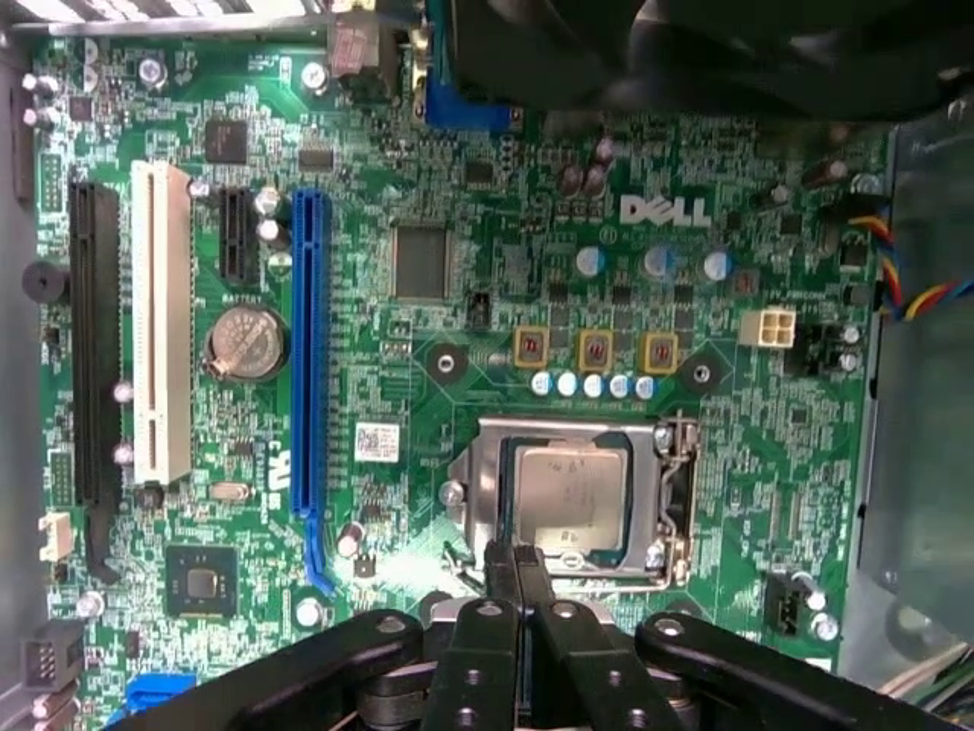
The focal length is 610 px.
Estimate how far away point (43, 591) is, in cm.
18.1
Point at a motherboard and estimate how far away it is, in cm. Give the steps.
Location: (376, 323)
Edges: (43, 383), (866, 383)
Size in the image = 866 - 43 = 823 px
True size: about 24.5 cm
Depth = focal length * true size / size in the image = 610 * 24.5 / 823 = 18.2 cm
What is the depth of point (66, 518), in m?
0.178
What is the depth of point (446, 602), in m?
0.170
